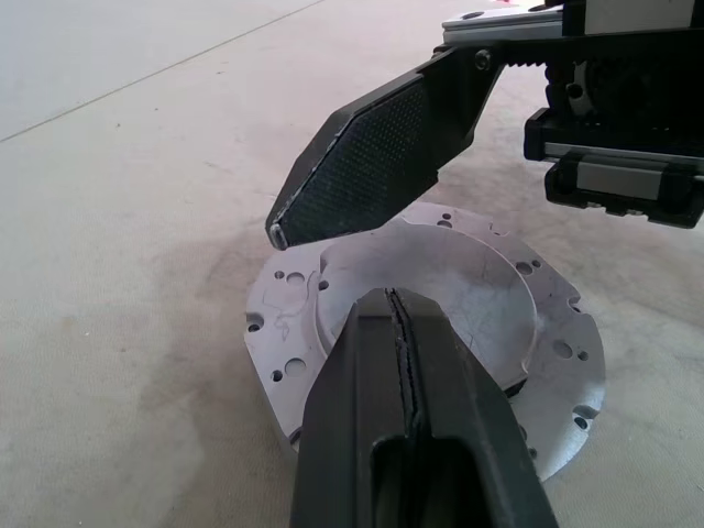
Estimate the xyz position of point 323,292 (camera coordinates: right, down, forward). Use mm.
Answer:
(-8, 7, 118)

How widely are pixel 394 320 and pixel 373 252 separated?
0.174 feet

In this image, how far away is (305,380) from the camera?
0.107 m

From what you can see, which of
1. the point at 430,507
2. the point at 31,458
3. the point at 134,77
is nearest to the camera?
the point at 430,507

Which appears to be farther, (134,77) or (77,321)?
(134,77)

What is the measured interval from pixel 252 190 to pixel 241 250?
0.131 feet

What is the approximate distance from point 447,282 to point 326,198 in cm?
4.6

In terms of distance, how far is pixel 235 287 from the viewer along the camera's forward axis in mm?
159

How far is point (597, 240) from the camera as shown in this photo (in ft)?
0.628

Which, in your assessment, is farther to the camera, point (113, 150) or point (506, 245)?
point (113, 150)

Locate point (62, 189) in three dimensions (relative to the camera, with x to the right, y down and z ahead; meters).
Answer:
(-0.131, -0.035, 0.193)

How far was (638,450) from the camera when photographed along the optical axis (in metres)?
0.124

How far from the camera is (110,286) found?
0.513 feet

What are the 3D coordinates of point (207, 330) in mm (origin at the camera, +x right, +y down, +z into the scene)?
(-49, 22, 145)

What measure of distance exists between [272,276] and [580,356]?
0.290ft

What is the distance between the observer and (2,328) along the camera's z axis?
142 mm

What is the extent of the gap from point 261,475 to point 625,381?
118 mm

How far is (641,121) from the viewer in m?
0.104

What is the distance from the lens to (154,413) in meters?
0.124

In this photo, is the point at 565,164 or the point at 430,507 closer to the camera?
the point at 430,507

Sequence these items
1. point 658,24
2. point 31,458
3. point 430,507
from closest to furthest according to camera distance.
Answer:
point 430,507, point 658,24, point 31,458

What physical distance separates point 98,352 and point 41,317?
28 mm

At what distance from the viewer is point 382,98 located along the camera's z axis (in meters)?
0.098
